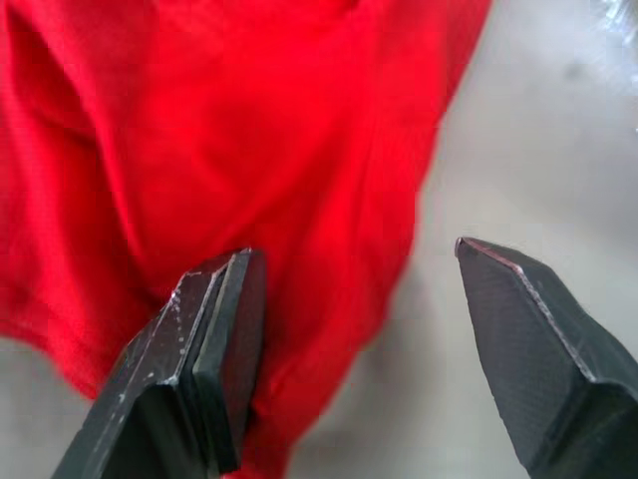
the surface at (367,133) depth value - 10.3 centimetres
distance camera to the surface at (346,235) - 9.4 centimetres
viewer distance to the surface at (514,359) - 7.1 centimetres
the surface at (310,384) camera range - 8.0 centimetres
depth of the surface at (407,359) - 10.3 centimetres
the surface at (328,106) camera range - 10.6 centimetres
d(the surface at (160,171), the surface at (367,133)) - 5.2 centimetres
